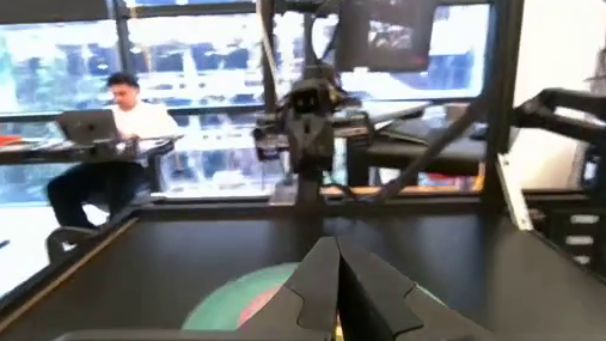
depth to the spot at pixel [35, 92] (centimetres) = 305.9
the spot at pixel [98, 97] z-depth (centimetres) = 313.0
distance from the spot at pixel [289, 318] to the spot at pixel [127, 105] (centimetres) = 293.7
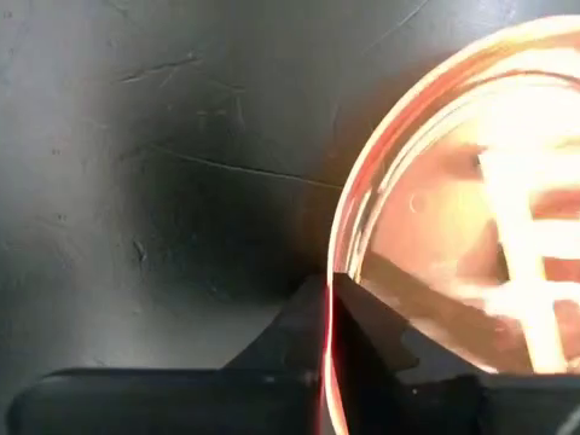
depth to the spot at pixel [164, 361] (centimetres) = 10.9
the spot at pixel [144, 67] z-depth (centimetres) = 9.2
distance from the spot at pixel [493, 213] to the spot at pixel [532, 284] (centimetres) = 2.6
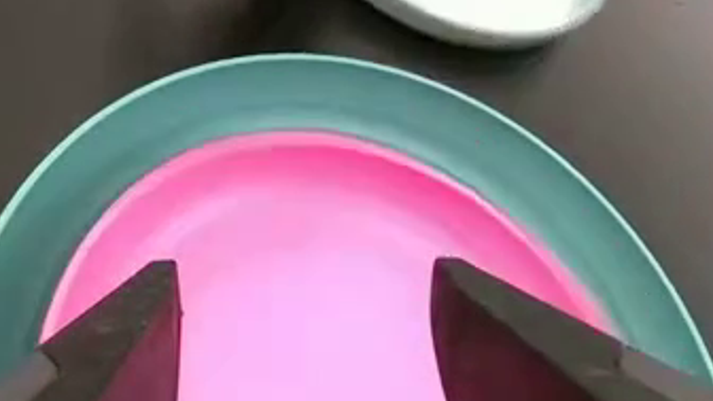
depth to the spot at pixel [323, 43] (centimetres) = 33.9
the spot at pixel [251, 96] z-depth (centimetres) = 26.9
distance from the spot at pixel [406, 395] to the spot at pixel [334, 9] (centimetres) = 19.8
